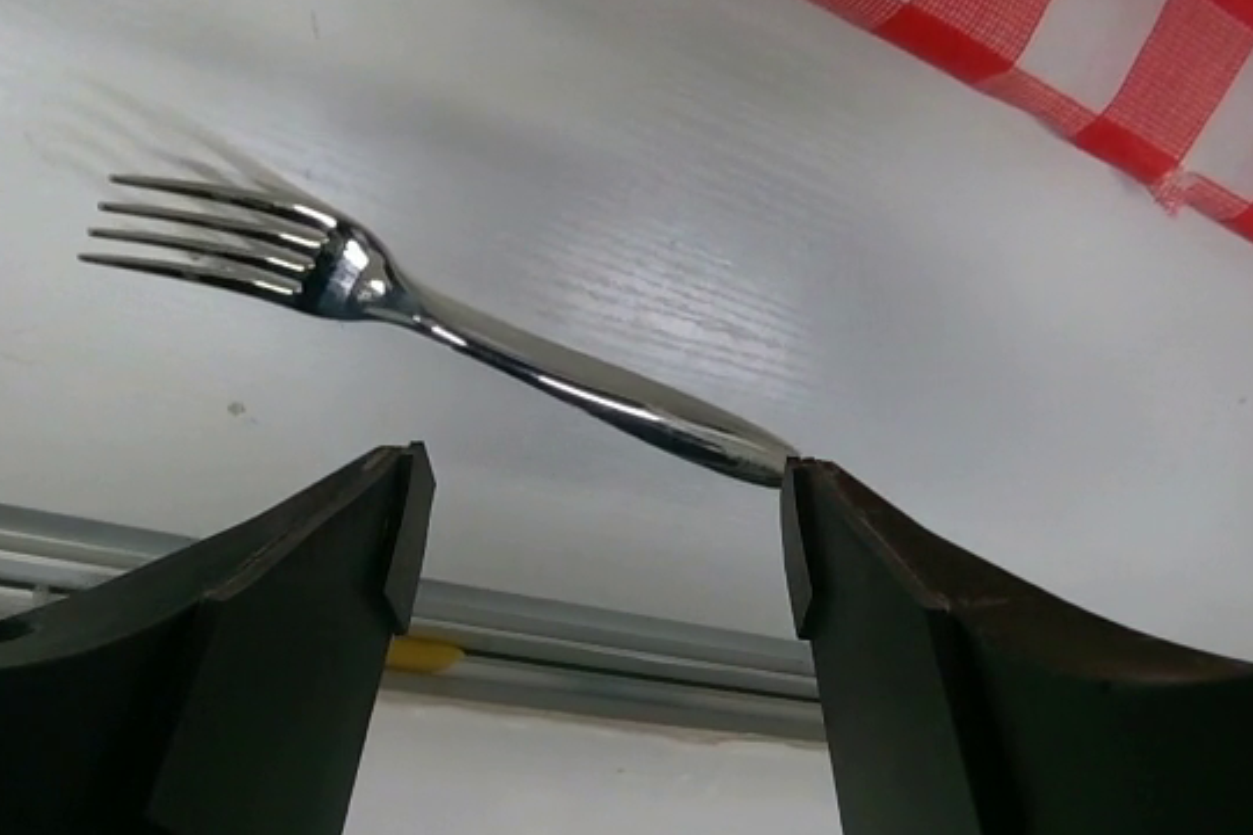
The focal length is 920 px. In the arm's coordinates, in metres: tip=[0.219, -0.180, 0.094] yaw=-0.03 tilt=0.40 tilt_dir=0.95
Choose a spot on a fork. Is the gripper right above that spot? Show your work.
Fork: at (430, 318)
Spot straight below the gripper: (532, 260)
Error right in the picture ≈ -0.025 m
Error up in the picture ≈ -0.013 m
Picture right, in the arm's axes = (cos(yaw), sin(yaw)) = (cos(-0.03), sin(-0.03)) = (1.000, -0.030)
Picture up, in the arm's axes = (-sin(yaw), cos(yaw)) = (0.030, 1.000)
Move = error right · picture right + error up · picture up = -0.025 · (1.000, -0.030) + (-0.013) · (0.030, 1.000) = (-0.025, -0.012) m
Goal = tip + move = (0.219, -0.180) + (-0.025, -0.012) = (0.194, -0.192) m
Length of the move = √((-0.025)² + (-0.012)²) = 0.028 m
Lined up (within 0.02 m)? 0.028 ≥ 0.02, so no
